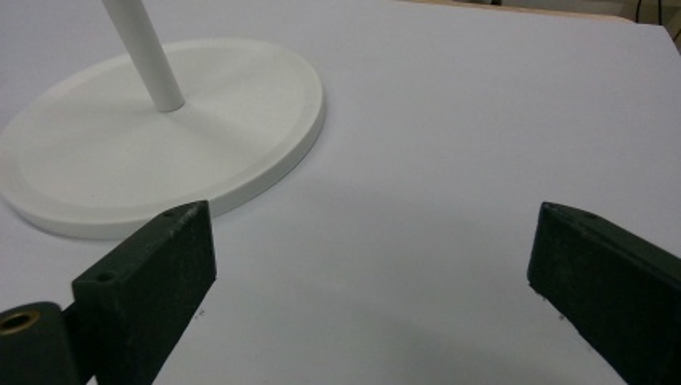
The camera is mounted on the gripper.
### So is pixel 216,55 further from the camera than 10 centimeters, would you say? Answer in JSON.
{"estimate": true}

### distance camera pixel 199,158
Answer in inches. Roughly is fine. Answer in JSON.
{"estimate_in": 8}

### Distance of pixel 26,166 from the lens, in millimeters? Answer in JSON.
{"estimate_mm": 197}

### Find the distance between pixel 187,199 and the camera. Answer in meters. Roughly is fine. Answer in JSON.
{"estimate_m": 0.17}

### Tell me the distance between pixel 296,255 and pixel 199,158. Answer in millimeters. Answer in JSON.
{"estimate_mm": 84}

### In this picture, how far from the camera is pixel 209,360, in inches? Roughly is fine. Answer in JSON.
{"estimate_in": 5}

